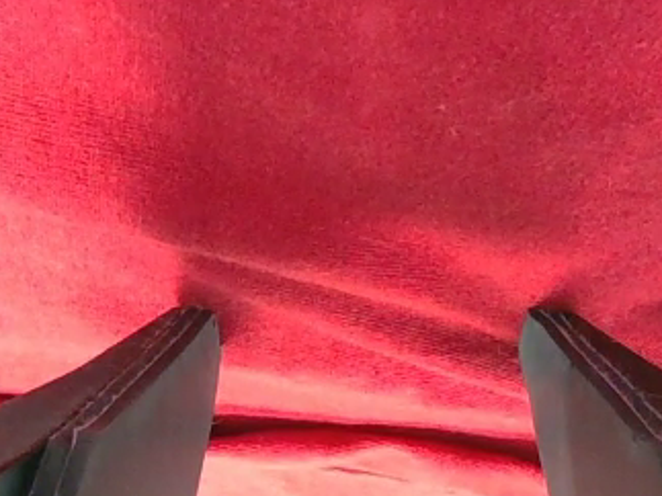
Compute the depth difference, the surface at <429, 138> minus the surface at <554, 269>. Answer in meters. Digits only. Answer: -0.021
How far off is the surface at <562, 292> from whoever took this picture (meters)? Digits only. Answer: 0.130
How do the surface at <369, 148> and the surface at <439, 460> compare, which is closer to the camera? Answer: surface at <369, 148>
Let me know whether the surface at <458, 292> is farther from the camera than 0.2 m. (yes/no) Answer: No
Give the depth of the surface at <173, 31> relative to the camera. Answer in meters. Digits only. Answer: 0.094
